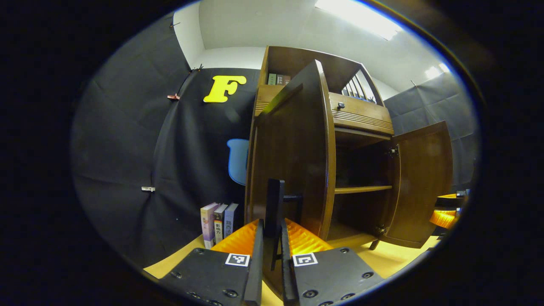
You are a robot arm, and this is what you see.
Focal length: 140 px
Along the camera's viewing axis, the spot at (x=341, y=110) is forty-one centimetres out.
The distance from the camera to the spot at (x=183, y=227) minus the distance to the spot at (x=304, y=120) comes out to forty-eight centimetres.
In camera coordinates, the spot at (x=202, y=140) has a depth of seventy-nine centimetres.
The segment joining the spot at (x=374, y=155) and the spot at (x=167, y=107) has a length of one hundred twenty-eight centimetres.
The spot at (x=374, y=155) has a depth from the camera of fifty-one centimetres.
